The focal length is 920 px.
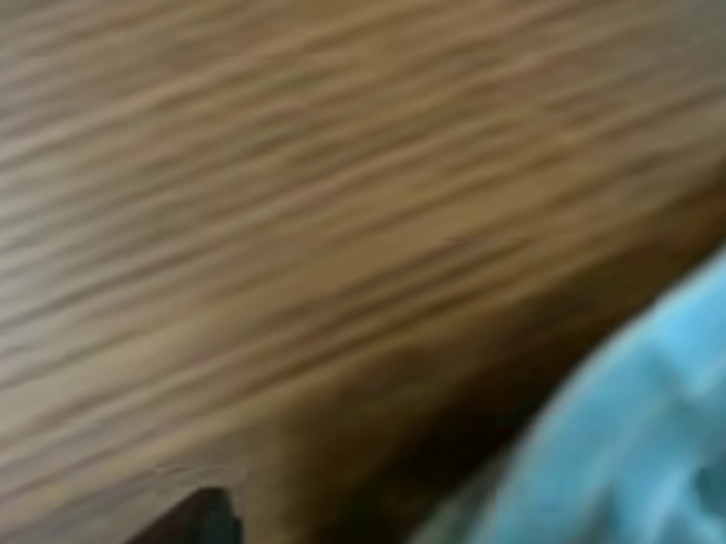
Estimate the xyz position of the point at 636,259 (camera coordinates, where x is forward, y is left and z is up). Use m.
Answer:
(0.113, -0.035, 0.002)

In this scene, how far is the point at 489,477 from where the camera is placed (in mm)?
117

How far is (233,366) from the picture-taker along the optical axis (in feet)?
0.374

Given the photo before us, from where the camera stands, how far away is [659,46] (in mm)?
107

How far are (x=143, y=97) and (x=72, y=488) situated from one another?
0.047m

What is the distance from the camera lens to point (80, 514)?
0.385 feet

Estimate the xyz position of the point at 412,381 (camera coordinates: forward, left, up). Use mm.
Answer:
(115, -7, -13)

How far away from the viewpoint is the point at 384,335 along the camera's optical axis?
11.4 cm

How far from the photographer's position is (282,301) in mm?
113

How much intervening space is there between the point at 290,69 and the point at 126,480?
0.171 feet

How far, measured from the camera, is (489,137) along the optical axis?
10.9cm

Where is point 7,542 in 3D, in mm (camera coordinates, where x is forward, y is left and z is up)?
(118, 40, -31)

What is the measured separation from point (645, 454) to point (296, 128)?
59 mm

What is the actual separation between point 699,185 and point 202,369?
2.54 inches

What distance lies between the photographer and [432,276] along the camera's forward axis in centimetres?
11.3

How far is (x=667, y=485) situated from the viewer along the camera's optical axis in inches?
4.53
